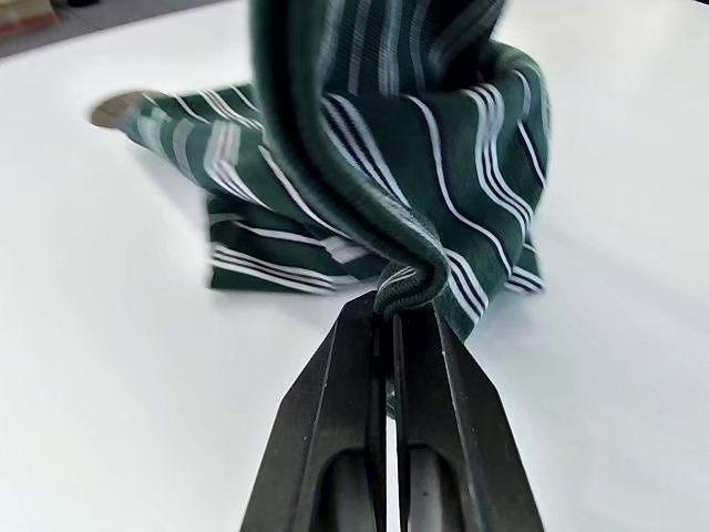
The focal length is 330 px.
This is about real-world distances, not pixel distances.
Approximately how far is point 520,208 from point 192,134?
0.174 meters

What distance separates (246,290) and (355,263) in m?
0.058

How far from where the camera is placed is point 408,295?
7.4 centimetres

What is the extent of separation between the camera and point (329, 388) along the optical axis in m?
0.060

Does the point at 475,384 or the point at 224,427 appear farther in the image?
the point at 224,427

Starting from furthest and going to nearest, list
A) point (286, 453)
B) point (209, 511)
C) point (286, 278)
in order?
1. point (286, 278)
2. point (209, 511)
3. point (286, 453)

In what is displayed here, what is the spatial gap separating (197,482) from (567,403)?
15.7 cm

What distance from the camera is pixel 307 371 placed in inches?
2.65

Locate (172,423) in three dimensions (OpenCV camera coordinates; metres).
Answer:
(-0.081, 0.058, 0.140)

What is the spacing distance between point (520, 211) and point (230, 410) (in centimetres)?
15.8

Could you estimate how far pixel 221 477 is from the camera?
0.130 m

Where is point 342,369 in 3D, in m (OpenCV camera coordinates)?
(-0.004, 0.016, 0.063)

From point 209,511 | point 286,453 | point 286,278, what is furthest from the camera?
point 286,278

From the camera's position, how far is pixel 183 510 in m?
0.124

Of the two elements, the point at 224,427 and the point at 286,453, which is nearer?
the point at 286,453

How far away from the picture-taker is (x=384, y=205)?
6.1 centimetres

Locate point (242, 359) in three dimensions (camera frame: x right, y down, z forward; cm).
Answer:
(-5.8, 3.6, 15.8)

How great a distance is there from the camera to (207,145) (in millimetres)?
176

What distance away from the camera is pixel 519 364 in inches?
6.25

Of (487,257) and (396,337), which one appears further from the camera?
(487,257)

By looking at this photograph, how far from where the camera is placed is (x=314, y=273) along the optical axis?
0.175 m
